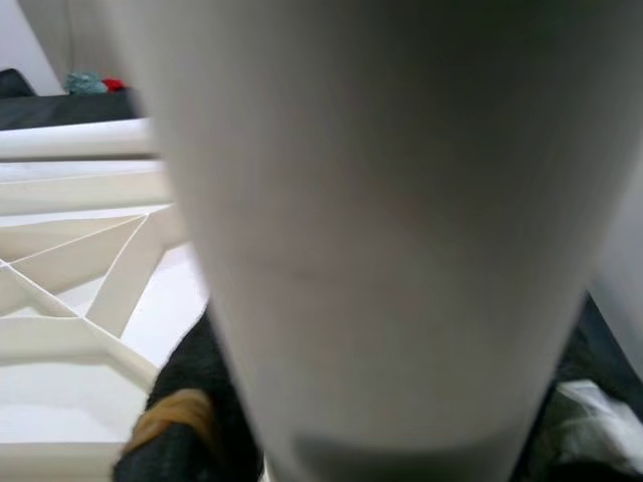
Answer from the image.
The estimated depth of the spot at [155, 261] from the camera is 32.4 centimeters.
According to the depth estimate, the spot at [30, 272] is 29.8 centimeters from the camera.
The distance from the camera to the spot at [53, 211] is 40.1 centimeters.
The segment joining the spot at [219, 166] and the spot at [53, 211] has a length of 43.3 centimeters.
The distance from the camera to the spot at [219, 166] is 4.9 centimeters.
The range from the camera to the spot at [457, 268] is 4.9 centimeters.
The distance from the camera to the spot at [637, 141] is 5.0 centimeters.
